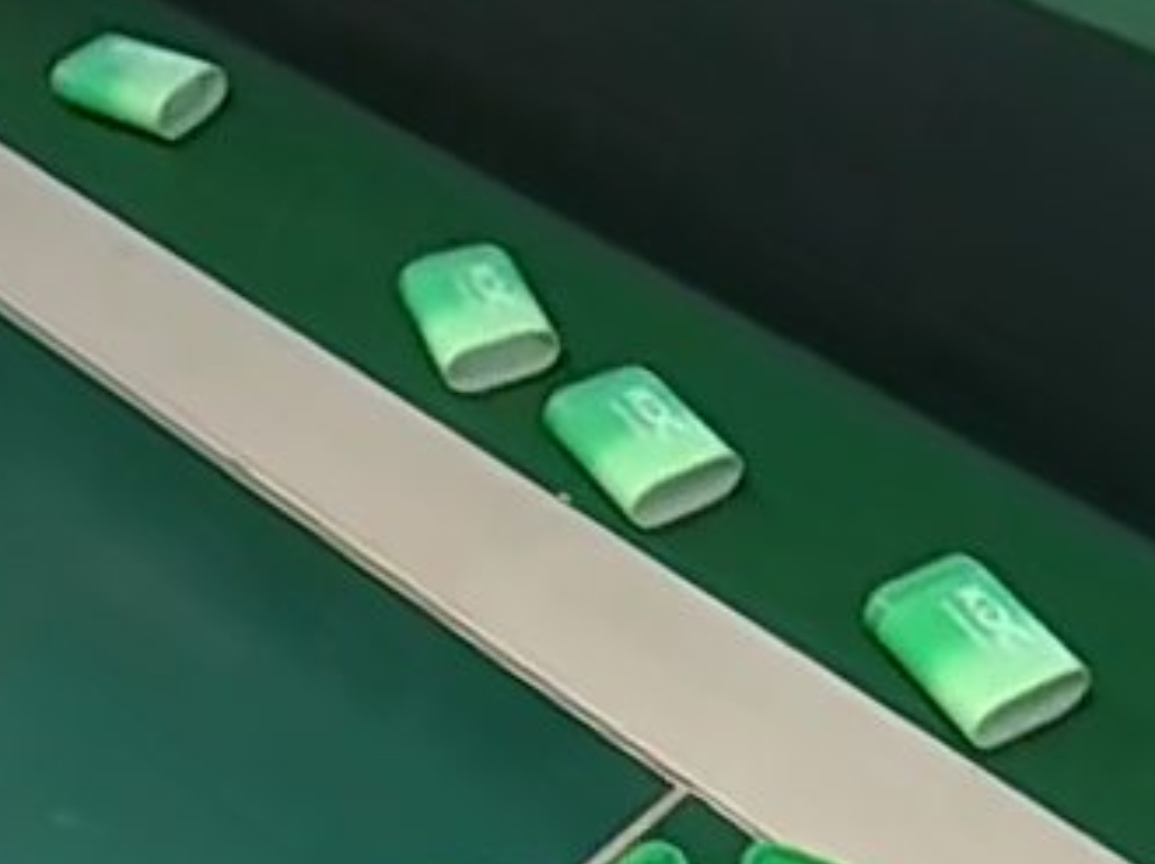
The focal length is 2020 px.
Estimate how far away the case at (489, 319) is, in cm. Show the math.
Opposite edges: (444, 248), (511, 387)
Real span ≈ 4.5 cm
Span in pixels = √((511 − 444)² + (387 − 248)²) = 154 px
Distance from the camera = focal length × real span / span in pixels = 2020 × 4.5 / 154 = 59.0 cm
